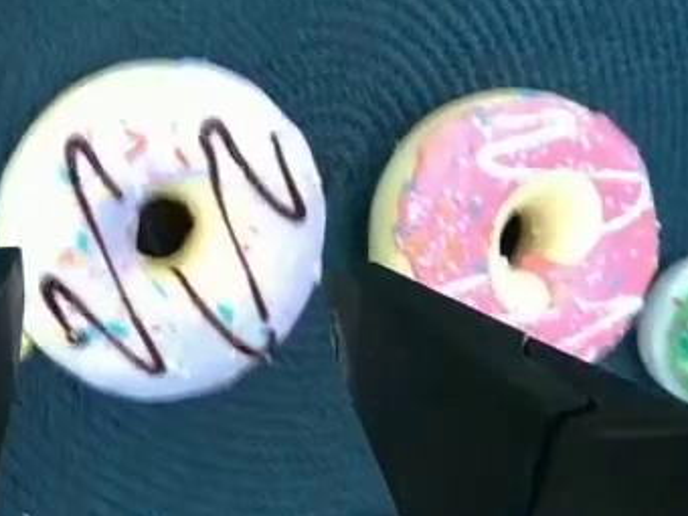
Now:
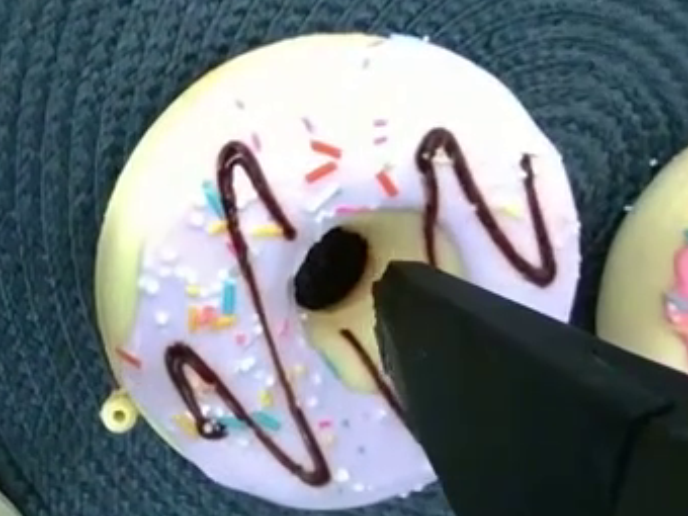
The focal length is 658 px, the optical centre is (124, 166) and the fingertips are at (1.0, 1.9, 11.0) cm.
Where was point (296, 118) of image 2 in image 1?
[117, 119]
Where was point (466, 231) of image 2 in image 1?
[240, 187]
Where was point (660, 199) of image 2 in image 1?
[393, 163]
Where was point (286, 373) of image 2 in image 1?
[126, 294]
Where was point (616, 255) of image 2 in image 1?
[370, 205]
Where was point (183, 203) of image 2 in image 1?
[45, 178]
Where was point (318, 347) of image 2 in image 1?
[151, 276]
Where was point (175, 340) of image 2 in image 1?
[45, 272]
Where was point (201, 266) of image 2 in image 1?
[60, 221]
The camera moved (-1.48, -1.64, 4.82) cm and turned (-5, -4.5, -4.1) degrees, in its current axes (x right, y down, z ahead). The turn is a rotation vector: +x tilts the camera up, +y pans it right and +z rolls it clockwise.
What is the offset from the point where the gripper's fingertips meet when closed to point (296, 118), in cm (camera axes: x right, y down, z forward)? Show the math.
In image 1: (117, 119)
Lens distortion: small
Without the rotation = (117, 119) rotated by (5, 4.5, 4.1) degrees = (174, 62)
Shift in x = 174 − 296 = -122 px
Pixels from centre = 174 − 124 = 50 px
Depth = (focal length × move right − pixels from centre × move ahead) / shift = (658 × (-1.48) − 50 × 4.82) / (-122) = (-973.84 − 241) / (-122) = -1214.84 / (-122) = 10.0 cm
Right of the camera = (x − centre x) × depth / focal length = (296 − 124) × 10.0 / 658 = 2.6 cm
Down from the camera = (y − centre y) × depth / focal length = (118 − 166) × 10.0 / 658 = -0.7 cm
From the fingertips = (right, down, depth) − fingertips = (2.6, -0.7, 10.0) − (1.0, 1.9, 11.0) = (1.6, -2.6, -1.0) cm
If I closed now, would that point be between the fingertips? no
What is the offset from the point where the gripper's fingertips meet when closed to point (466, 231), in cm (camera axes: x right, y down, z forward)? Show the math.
In image 1: (240, 187)
Lens distortion: small
Without the rotation = (240, 187) rotated by (5, 4.5, 4.1) degrees = (294, 140)
Shift in x = 294 − 466 = -172 px
Pixels from centre = 294 − 124 = 170 px
Depth = (focal length × move right − pixels from centre × move ahead) / shift = (658 × (-1.48) − 170 × 4.82) / (-172) = (-973.84 − 819.4) / (-172) = -1793.24 / (-172) = 10.4 cm
Right of the camera = (x − centre x) × depth / focal length = (466 − 124) × 10.4 / 658 = 5.4 cm
Down from the camera = (y − centre y) × depth / focal length = (231 − 166) × 10.4 / 658 = 1.0 cm
From the fingertips = (right, down, depth) − fingertips = (5.4, 1.0, 10.4) − (1.0, 1.9, 11.0) = (4.4, -0.9, -0.6) cm
If I closed now, would that point be between the fingertips? maybe
